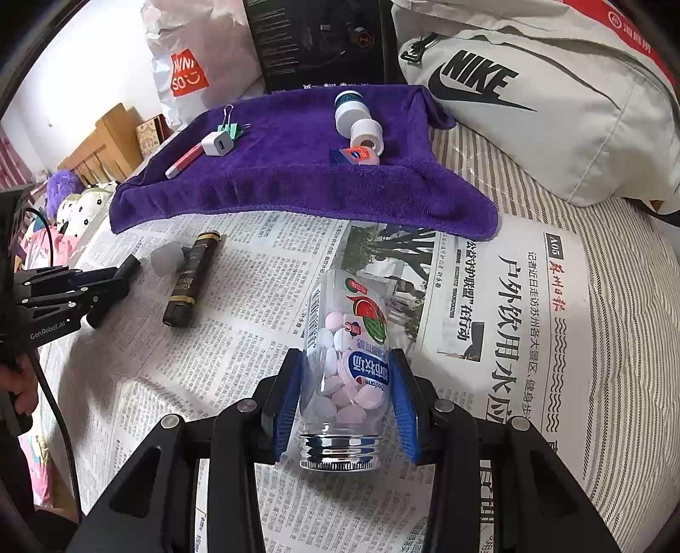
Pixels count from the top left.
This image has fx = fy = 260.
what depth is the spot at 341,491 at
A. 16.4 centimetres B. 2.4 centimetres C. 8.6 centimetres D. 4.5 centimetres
C. 8.6 centimetres
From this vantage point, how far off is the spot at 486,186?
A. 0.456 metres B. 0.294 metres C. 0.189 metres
C. 0.189 metres
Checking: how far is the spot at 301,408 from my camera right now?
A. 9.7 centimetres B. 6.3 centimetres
A. 9.7 centimetres
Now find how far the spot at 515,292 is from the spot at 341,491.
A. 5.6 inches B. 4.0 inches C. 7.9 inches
A. 5.6 inches
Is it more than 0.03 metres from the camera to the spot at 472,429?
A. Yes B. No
A. Yes
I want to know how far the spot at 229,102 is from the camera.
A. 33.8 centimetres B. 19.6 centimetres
A. 33.8 centimetres
